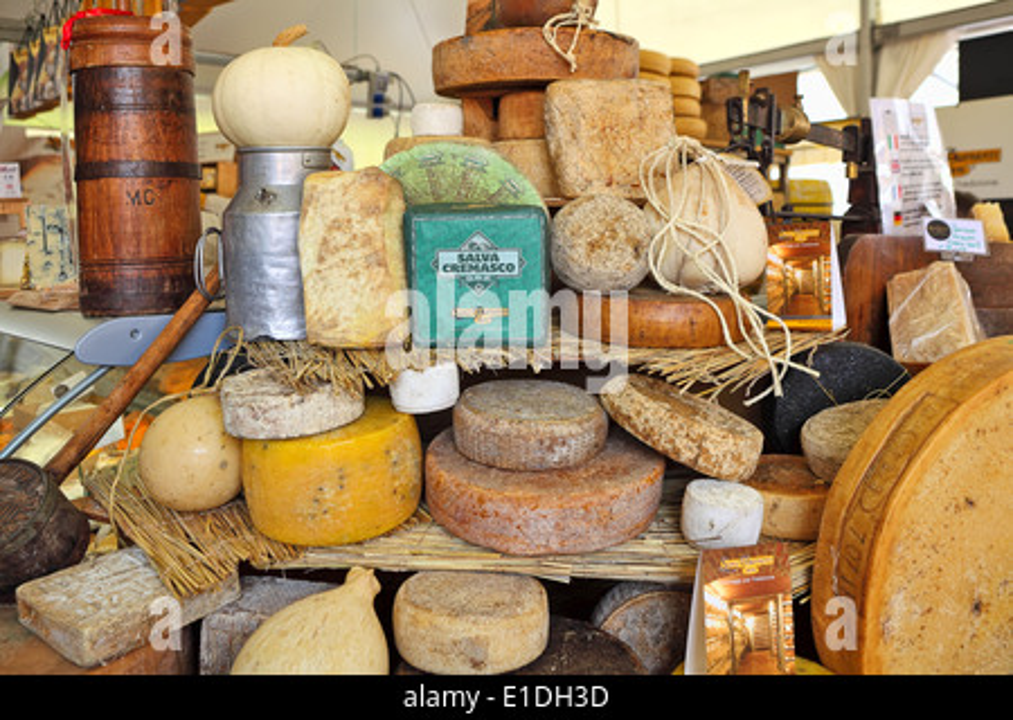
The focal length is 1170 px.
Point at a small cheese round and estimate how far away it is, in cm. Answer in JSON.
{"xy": [545, 500], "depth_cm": 137.8}
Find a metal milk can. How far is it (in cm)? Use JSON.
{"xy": [264, 244], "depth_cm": 147.1}
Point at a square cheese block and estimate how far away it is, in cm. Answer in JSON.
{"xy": [111, 608], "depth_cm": 132.7}
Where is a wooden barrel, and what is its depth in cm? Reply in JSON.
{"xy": [133, 165], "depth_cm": 155.0}
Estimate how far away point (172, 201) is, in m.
1.584
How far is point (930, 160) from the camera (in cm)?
211.1
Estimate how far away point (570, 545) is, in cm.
139.3
